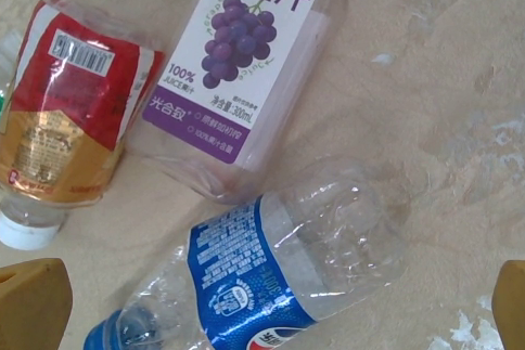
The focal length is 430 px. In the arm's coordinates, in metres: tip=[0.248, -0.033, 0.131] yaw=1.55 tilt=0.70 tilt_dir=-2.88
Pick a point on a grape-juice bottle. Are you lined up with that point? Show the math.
Grape-juice bottle: pixel (254, 42)
Where the gripper would land, going straight down: (327, 251)
Error right in the picture ≈ -0.032 m
Error up in the picture ≈ 0.090 m
Picture right, in the arm's axes = (cos(yaw), sin(yaw)) = (cos(1.55), sin(1.55)) = (0.021, 1.000)
Picture up, in the arm's axes = (-sin(yaw), cos(yaw)) = (-1.000, 0.021)
Move = error right · picture right + error up · picture up = -0.032 · (0.021, 1.000) + 0.090 · (-1.000, 0.021) = (-0.091, -0.030) m
New position = tip + move = (0.248, -0.033) + (-0.091, -0.030) = (0.157, -0.063) m
Length of the move = √((-0.091)² + (-0.030)²) = 0.096 m
Lined up (within 0.02 m)? 0.096 ≥ 0.02, so no
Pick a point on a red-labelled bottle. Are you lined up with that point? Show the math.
Red-labelled bottle: pixel (64, 124)
Where the gripper would land, going straight down: (327, 251)
Error right in the picture ≈ -0.116 m
Error up in the picture ≈ 0.054 m
Picture right, in the arm's axes = (cos(yaw), sin(yaw)) = (cos(1.55), sin(1.55)) = (0.021, 1.000)
Picture up, in the arm's axes = (-sin(yaw), cos(yaw)) = (-1.000, 0.021)
Move = error right · picture right + error up · picture up = -0.116 · (0.021, 1.000) + 0.054 · (-1.000, 0.021) = (-0.056, -0.115) m
New position = tip + move = (0.248, -0.033) + (-0.056, -0.115) = (0.192, -0.148) m
Length of the move = √((-0.056)² + (-0.115)²) = 0.128 m
Lined up (within 0.02 m)? 0.128 ≥ 0.02, so no
